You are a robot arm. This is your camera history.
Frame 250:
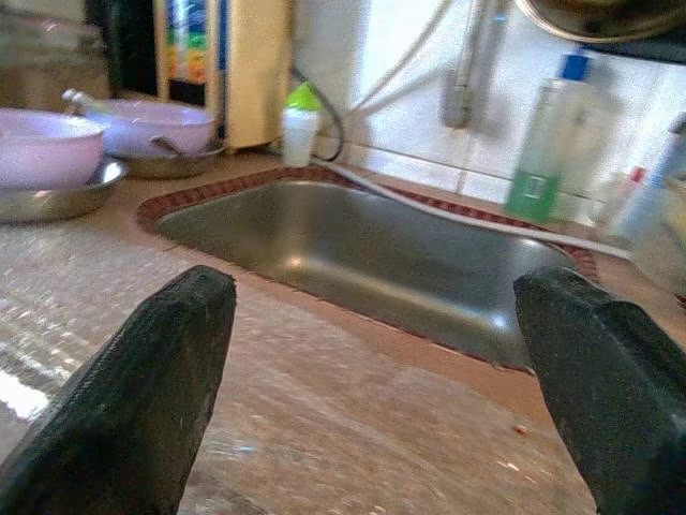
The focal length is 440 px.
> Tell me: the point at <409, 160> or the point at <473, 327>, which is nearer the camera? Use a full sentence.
Measured from the camera, the closer of the point at <409, 160> and the point at <473, 327> is the point at <473, 327>.
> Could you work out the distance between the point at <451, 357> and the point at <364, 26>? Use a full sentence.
As the crow flies, the point at <451, 357> to the point at <364, 26> is 54.8 cm.
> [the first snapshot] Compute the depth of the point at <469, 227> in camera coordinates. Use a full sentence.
The image puts the point at <469, 227> at a depth of 55.4 cm.
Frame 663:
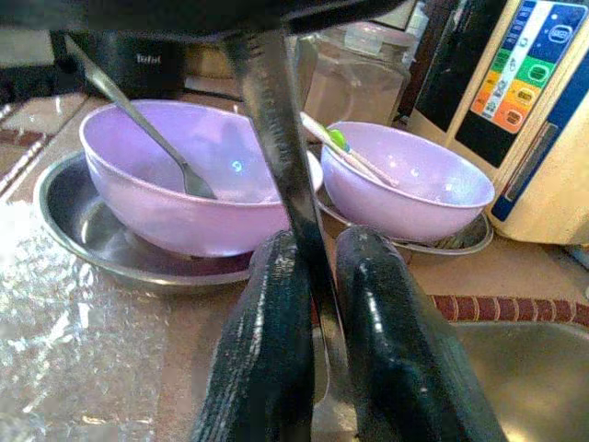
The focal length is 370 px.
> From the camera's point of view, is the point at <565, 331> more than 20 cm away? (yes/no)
Yes.
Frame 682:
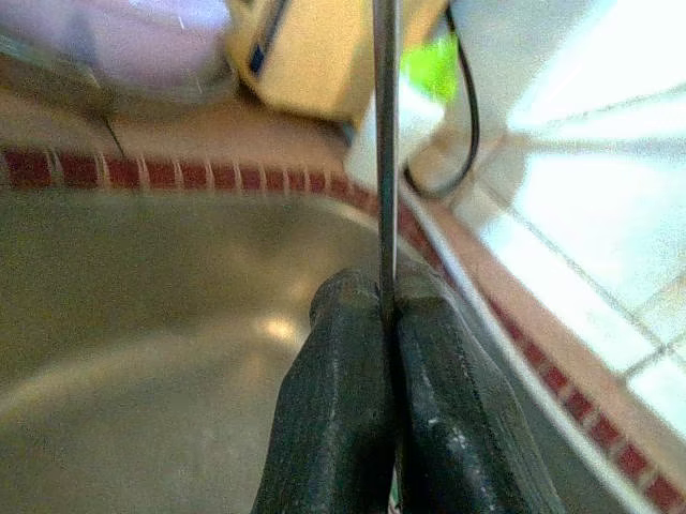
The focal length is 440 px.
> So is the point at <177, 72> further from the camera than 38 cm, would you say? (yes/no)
No.
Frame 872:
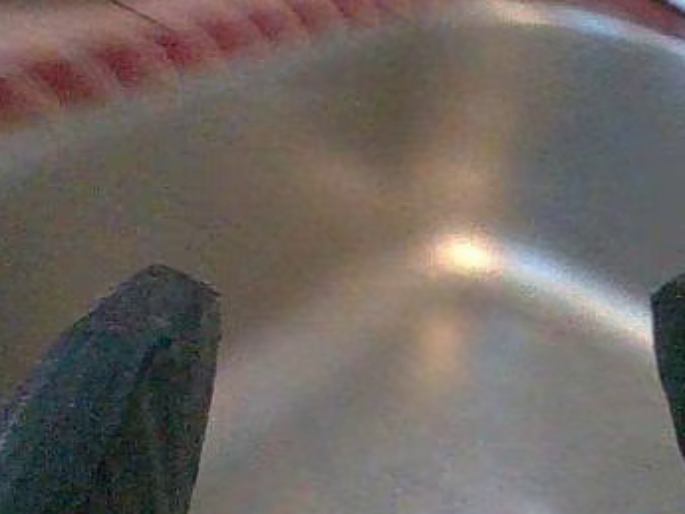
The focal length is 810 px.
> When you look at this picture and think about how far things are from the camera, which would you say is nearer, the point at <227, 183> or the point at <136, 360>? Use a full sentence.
In the comparison between the point at <227, 183> and the point at <136, 360>, the closer to the camera is the point at <136, 360>.
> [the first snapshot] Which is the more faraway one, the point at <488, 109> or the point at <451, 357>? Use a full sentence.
As for the point at <488, 109> and the point at <451, 357>, the farther away is the point at <488, 109>.
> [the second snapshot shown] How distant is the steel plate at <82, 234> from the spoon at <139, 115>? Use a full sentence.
As the crow flies, the spoon at <139, 115> to the steel plate at <82, 234> is 8.3 cm.
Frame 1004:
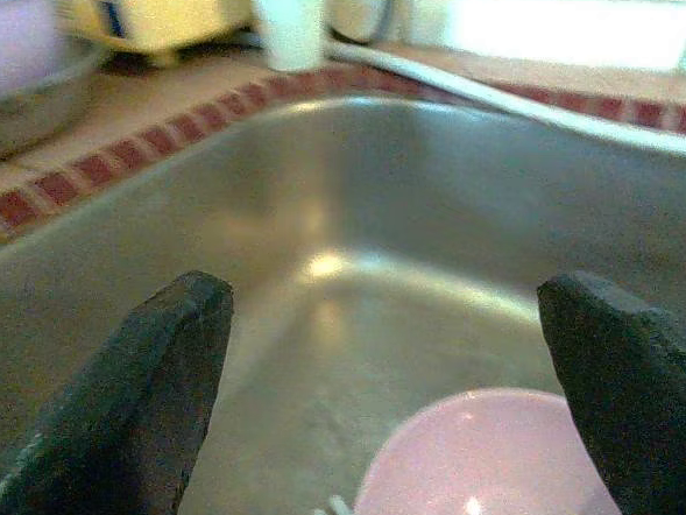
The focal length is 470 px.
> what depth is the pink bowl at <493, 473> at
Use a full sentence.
Along the camera's viewing axis, the pink bowl at <493, 473> is 23.0 cm out.
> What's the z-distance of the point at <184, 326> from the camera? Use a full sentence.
The image puts the point at <184, 326> at a depth of 7.2 cm.
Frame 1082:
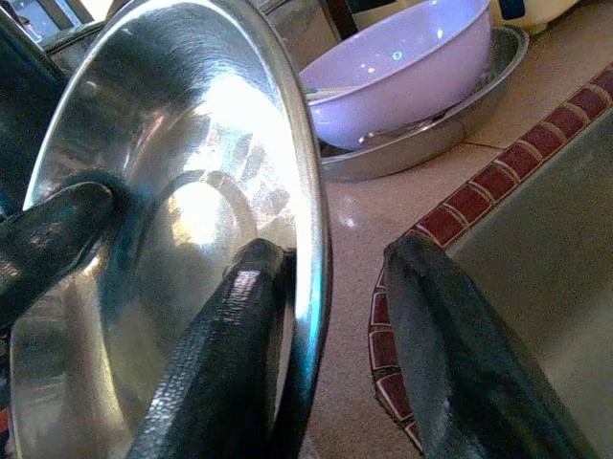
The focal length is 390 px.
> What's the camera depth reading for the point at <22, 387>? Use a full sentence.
The range from the camera to the point at <22, 387> is 15.5 cm.
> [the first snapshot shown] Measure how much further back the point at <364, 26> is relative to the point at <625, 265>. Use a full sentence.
Relative to the camera, the point at <364, 26> is deeper than the point at <625, 265> by 17.7 cm.
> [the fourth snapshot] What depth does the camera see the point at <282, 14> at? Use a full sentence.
The estimated depth of the point at <282, 14> from the camera is 29.2 cm.
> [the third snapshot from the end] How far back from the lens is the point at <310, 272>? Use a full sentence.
The point at <310, 272> has a depth from the camera of 36.2 cm.
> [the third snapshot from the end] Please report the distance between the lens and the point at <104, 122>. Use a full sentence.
The point at <104, 122> has a depth from the camera of 24.1 cm.
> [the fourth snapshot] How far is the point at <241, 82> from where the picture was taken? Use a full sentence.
In camera coordinates, the point at <241, 82> has a depth of 28.0 cm.
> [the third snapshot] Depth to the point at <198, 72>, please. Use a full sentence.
The point at <198, 72> is at a depth of 24.2 cm.
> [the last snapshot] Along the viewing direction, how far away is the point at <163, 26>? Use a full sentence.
The point at <163, 26> appears at a camera distance of 12.6 cm.
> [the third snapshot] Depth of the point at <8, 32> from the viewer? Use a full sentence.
The point at <8, 32> has a depth from the camera of 18.8 cm.
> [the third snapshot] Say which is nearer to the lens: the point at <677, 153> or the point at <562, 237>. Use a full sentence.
From the camera's viewpoint, the closer of the point at <677, 153> and the point at <562, 237> is the point at <677, 153>.
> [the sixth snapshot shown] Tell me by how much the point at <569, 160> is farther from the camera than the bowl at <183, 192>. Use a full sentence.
The point at <569, 160> is more remote from the camera than the bowl at <183, 192> by 6.5 cm.
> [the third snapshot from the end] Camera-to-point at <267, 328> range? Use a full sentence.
The point at <267, 328> has a depth from the camera of 34.5 cm.
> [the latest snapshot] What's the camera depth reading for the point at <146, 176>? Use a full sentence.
Seen from the camera, the point at <146, 176> lies at a depth of 16.2 cm.
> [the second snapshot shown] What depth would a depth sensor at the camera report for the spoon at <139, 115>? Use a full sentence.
Judging by eye, the spoon at <139, 115> is 23.9 cm from the camera.
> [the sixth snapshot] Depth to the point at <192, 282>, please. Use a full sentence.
The estimated depth of the point at <192, 282> from the camera is 13.9 cm.
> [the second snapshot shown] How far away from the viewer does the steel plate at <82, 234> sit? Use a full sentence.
Relative to the camera, the steel plate at <82, 234> sits at a depth of 21.6 cm.
